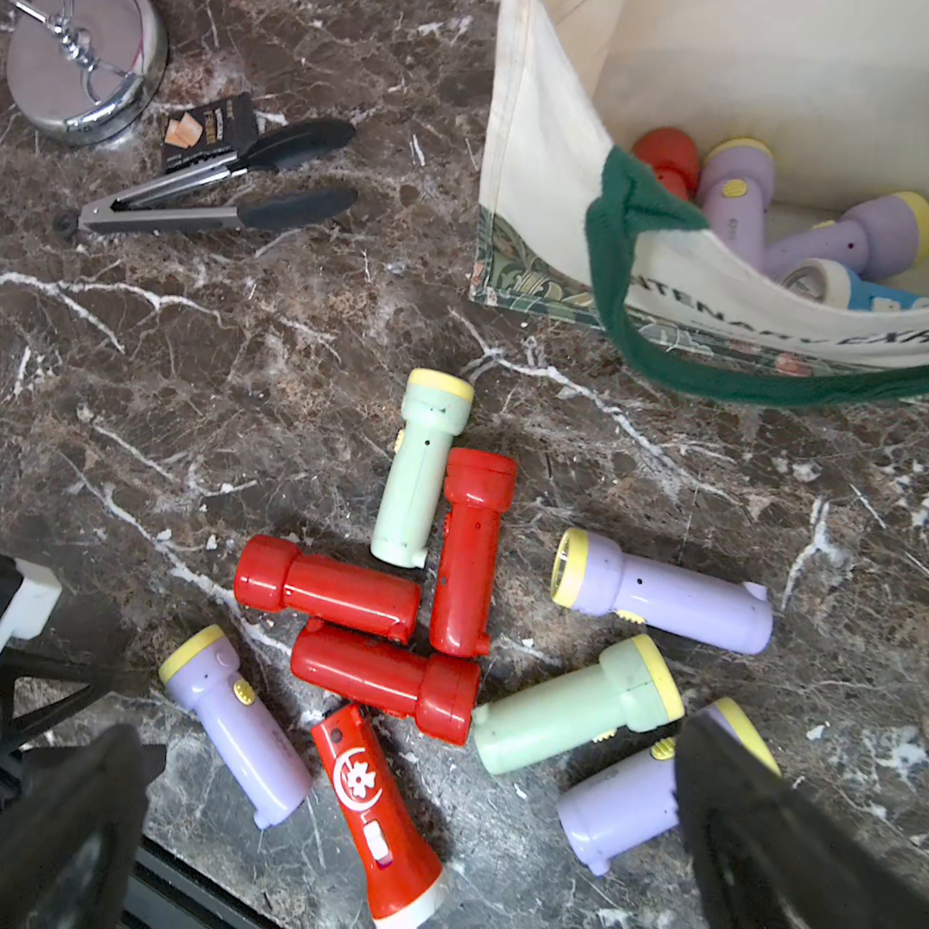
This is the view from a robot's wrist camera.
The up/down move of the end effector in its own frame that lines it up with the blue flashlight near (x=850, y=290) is 2.4 centimeters up.
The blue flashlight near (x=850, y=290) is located 34.5 centimeters from the end effector's fingertips.
